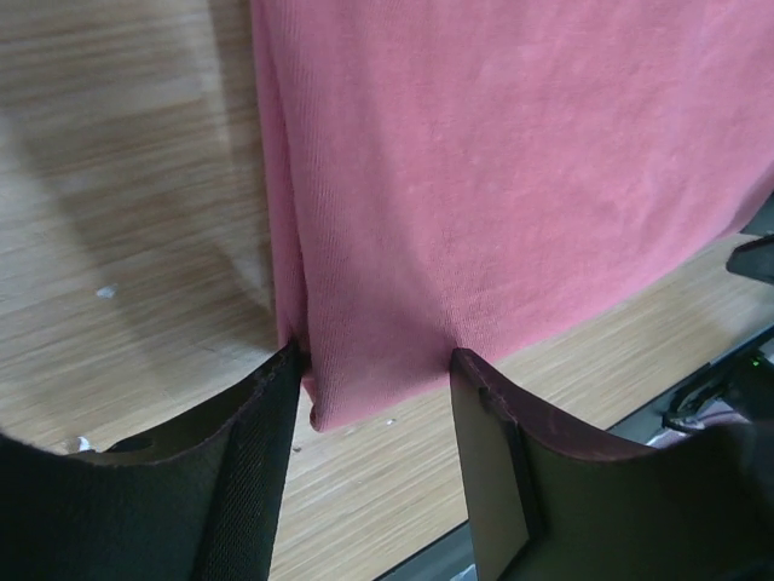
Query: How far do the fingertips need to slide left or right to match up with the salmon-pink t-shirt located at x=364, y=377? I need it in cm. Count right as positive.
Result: -0.4
